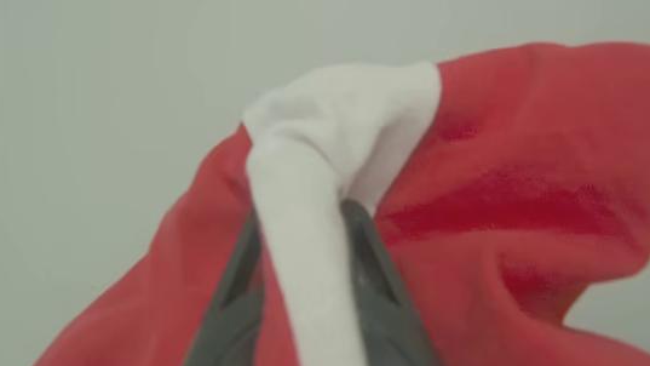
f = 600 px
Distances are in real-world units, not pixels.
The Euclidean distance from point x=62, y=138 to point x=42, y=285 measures 10 centimeters.
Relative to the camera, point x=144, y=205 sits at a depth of 39 centimeters.
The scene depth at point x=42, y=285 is 38 centimeters.
